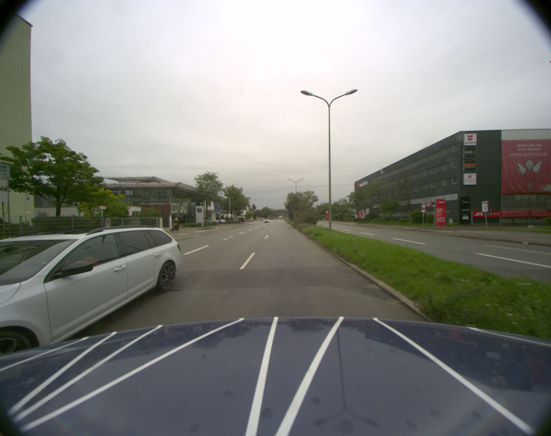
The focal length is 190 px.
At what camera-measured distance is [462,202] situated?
82.1ft

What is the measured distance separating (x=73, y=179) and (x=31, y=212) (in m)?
11.7

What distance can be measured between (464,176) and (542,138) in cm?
1077

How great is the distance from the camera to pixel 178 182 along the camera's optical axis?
97.6 feet

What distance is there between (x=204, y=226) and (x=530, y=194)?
47.3 meters

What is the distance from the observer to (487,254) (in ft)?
25.3

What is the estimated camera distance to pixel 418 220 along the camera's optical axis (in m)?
28.8

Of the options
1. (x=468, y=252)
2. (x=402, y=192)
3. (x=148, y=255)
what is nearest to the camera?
(x=148, y=255)

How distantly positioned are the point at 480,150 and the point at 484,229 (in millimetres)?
15464

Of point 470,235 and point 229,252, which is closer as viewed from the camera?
point 229,252

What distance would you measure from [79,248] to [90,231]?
15163mm

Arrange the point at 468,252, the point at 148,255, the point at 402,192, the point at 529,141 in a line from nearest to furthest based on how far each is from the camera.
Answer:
the point at 148,255, the point at 468,252, the point at 529,141, the point at 402,192

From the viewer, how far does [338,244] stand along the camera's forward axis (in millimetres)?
7283

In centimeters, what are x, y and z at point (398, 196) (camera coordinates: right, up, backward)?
(2260, 443, -3574)

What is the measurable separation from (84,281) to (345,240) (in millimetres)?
8504

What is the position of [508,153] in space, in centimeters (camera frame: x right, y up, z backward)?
(2988, 859, -2496)

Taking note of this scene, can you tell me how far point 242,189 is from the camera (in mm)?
54871

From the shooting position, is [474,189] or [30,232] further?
[474,189]

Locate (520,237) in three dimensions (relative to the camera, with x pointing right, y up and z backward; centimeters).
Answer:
(1534, -108, -1218)

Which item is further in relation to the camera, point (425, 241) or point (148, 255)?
point (425, 241)

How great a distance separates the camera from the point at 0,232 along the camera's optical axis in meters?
10.3

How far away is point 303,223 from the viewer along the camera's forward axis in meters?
23.5

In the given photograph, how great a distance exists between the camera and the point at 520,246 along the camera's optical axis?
9.86 metres
